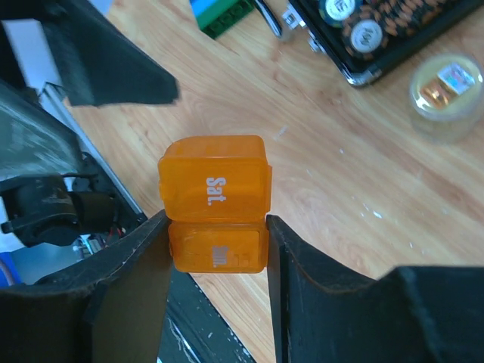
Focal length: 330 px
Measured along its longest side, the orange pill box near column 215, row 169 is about 5.4 centimetres.
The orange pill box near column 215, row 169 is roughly 3.8 centimetres across.
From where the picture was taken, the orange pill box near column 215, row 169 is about 11.1 centimetres away.
